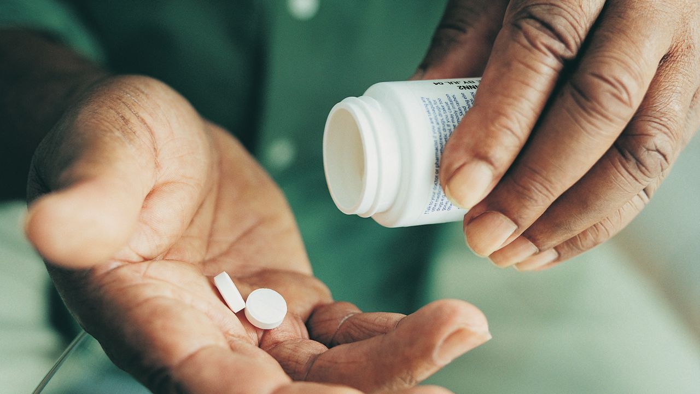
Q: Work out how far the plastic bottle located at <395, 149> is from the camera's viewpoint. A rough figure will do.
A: Depth: 9 in.
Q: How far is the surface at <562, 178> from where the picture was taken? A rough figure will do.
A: About 9 in from the camera.
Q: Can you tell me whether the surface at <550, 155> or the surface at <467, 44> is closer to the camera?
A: The surface at <550, 155> sits closer.
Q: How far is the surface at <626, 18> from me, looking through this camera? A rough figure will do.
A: Roughly 9 in from the viewpoint.
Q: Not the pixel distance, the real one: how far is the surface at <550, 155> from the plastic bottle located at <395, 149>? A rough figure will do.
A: Approximately 2 in.
